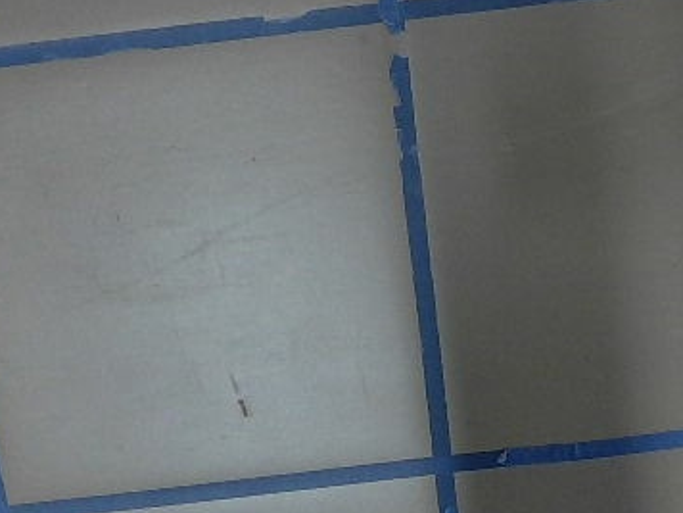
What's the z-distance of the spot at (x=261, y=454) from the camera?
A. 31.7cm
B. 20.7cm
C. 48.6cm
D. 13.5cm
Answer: C. 48.6cm
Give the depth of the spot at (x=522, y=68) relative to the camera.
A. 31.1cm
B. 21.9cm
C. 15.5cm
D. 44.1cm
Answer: D. 44.1cm
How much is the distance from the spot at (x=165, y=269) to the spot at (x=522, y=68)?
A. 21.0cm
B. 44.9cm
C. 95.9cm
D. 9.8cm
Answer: A. 21.0cm
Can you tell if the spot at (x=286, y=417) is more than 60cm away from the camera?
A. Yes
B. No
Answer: B. No
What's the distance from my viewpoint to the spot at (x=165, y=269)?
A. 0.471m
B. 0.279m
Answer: A. 0.471m
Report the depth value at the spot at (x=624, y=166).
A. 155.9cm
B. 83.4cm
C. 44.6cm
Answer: C. 44.6cm
